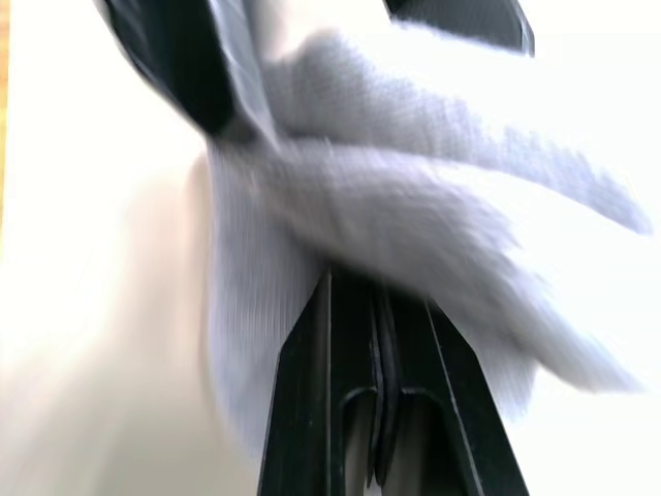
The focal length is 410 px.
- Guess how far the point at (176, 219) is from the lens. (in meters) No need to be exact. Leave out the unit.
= 0.10
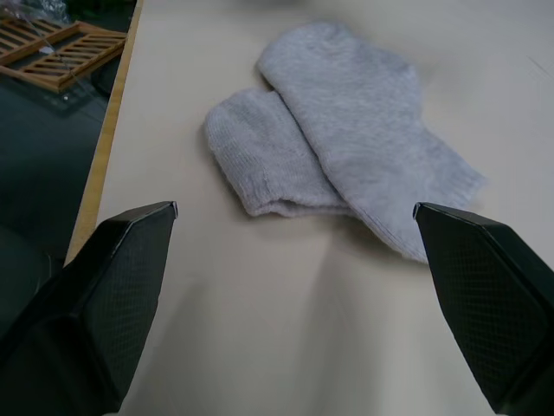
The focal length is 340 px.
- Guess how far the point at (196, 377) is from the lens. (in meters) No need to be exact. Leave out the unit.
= 0.10
